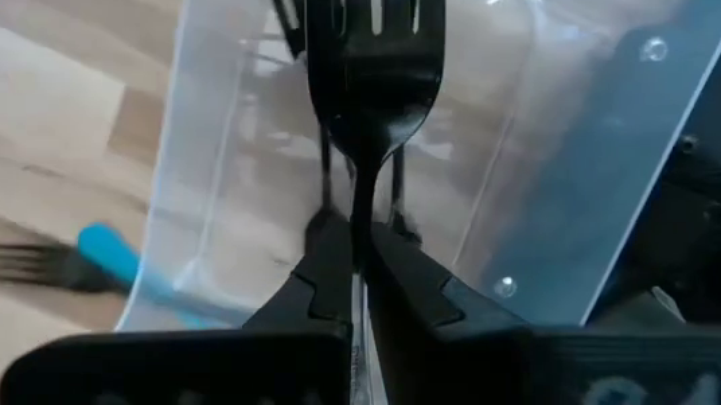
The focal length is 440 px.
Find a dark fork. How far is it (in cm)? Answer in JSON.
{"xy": [375, 77], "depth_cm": 9.0}
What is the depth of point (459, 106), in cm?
19.0
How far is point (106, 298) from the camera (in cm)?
22.3
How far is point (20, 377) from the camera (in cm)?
3.5
